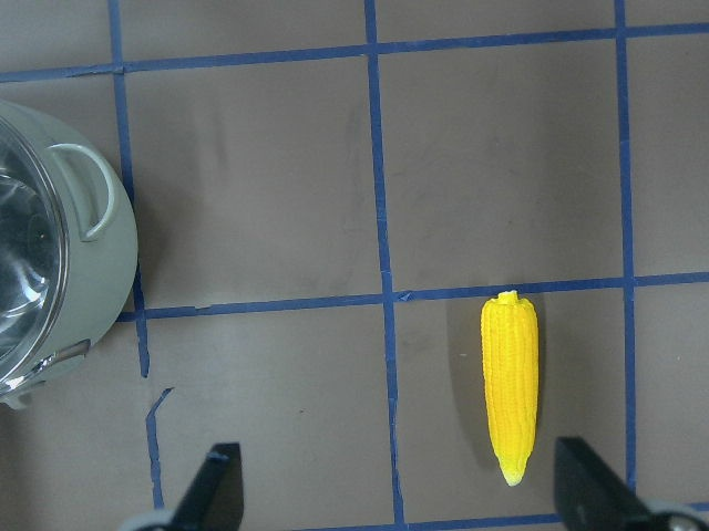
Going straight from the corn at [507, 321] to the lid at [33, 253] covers 43.2 cm.
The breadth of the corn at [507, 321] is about 4.7 cm.
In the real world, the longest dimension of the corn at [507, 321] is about 18.7 cm.
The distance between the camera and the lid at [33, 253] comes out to 46.4 cm.
